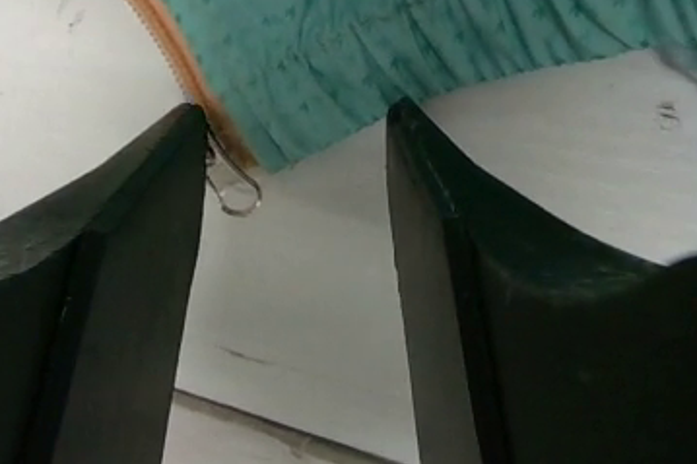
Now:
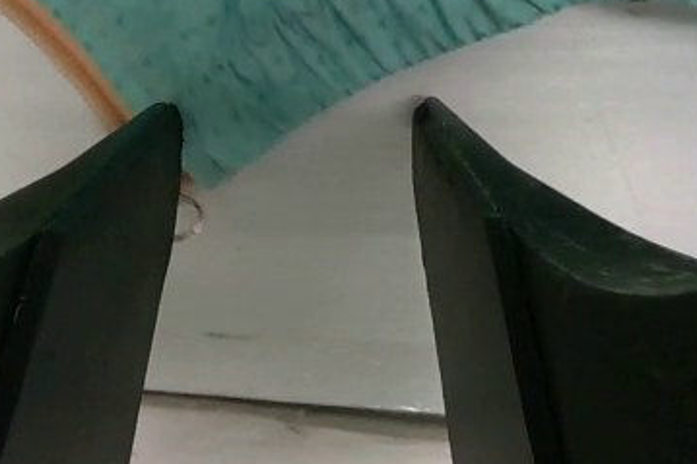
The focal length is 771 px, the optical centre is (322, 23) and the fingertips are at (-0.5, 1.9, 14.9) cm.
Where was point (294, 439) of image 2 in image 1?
[295, 463]
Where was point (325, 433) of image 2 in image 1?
out of view
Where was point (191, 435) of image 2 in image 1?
[209, 438]
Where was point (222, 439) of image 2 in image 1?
[234, 448]
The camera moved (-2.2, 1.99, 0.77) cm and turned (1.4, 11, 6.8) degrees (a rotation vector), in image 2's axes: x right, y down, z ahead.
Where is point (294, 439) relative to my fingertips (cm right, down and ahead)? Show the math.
Match in image 1: (295, 463)
Lens distortion: small
With the camera's turn undone = (295, 463) rotated by (-1.4, -11, -6.8) degrees = (199, 506)
Disparity in x = 199 - 294 = -95 px
Pixels from centre = 199 - 322 = -123 px
Depth = (focal length * move right - pixels from centre * move ahead) / disparity = (771 * (-2.2) - (-123) * 0.77) / (-95) = (-1696.2 - (-94.71)) / (-95) = -1601.49 / (-95) = 16.9 cm
Right of the camera = (x - centre x) * depth / focal length = (294 - 322) * 16.9 / 771 = -0.6 cm
Down from the camera = (y - centre y) * depth / focal length = (439 - 23) * 16.9 / 771 = 9.1 cm
Offset = (right, down, depth) - fingertips = (-0.6, 9.1, 16.9) - (-0.5, 1.9, 14.9) = (-0.1, 7.2, 2.0) cm
Between the fingers? no
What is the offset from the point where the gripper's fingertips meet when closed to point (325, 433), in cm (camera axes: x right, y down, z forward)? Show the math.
Match in image 1: out of view, so can't triangulate
Depth by eye ~ 17.1 cm
Right of the camera = (x - centre x) * depth / focal length = (325 - 322) * 17.1 / 771 = 0.1 cm
Down from the camera = (y - centre y) * depth / focal length = (433 - 23) * 17.1 / 771 = 9.1 cm
Offset = (right, down, depth) - fingertips = (0.1, 9.1, 17.1) - (-0.5, 1.9, 14.9) = (0.6, 7.2, 2.2) cm
Between the fingers? no
